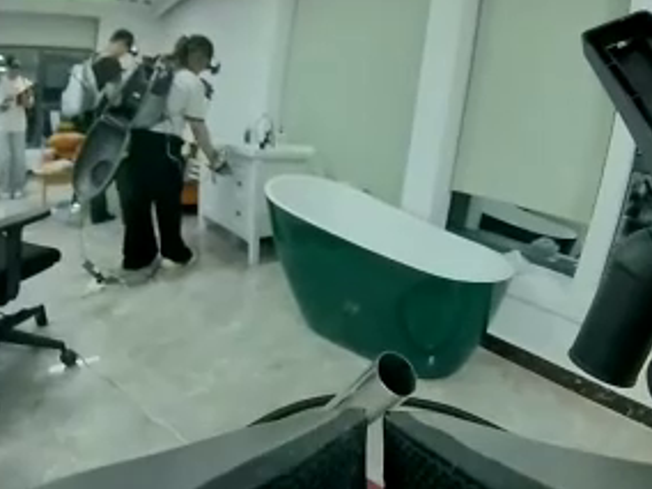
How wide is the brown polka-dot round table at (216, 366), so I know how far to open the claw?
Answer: I can't tell, because I don't see any brown polka-dot round table.
